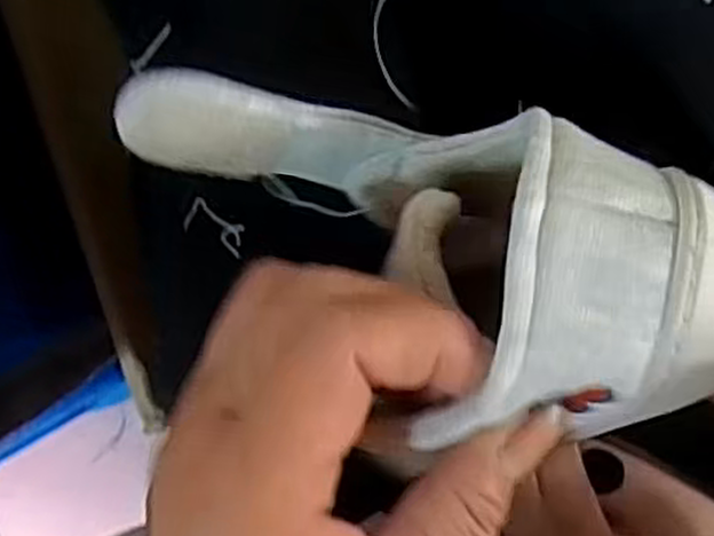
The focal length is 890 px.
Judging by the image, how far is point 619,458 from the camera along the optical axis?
1.035 ft

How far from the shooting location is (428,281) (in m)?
0.212

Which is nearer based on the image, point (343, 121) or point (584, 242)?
point (584, 242)

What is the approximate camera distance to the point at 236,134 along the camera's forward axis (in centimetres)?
22.7

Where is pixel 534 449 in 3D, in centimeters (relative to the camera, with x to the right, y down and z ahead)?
(3.9, 4.0, 19.4)

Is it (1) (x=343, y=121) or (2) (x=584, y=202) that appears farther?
(1) (x=343, y=121)

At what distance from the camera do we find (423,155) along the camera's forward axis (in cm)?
23.2

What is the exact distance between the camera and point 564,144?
0.626 feet

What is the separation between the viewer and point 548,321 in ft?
0.584

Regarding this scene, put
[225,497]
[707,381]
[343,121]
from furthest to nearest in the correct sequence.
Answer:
[343,121]
[707,381]
[225,497]

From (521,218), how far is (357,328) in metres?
0.041

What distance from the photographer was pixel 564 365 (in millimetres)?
181

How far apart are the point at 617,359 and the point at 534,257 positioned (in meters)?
0.028

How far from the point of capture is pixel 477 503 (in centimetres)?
19.0

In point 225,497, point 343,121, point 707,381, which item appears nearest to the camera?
point 225,497

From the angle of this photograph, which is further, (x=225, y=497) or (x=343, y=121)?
(x=343, y=121)

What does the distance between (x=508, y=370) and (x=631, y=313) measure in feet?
0.091

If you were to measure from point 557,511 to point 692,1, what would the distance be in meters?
0.179

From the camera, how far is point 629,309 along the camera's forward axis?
179 millimetres

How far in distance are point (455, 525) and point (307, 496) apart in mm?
36

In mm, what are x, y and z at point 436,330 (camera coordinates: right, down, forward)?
(16, 13, 179)

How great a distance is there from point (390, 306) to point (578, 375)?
4.2 centimetres

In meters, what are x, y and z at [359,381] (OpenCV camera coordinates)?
(0.001, 0.022, 0.176)
